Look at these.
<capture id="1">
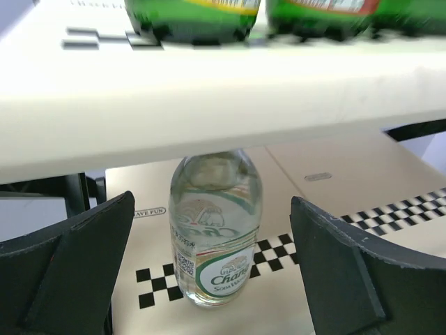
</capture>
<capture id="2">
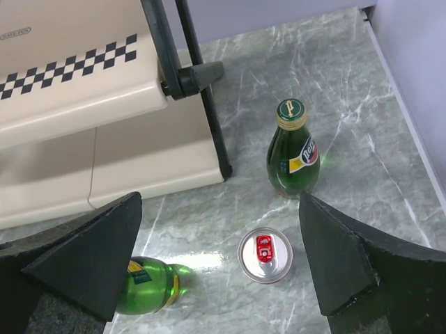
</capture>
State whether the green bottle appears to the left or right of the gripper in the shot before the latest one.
right
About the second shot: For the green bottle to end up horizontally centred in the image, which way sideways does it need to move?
right
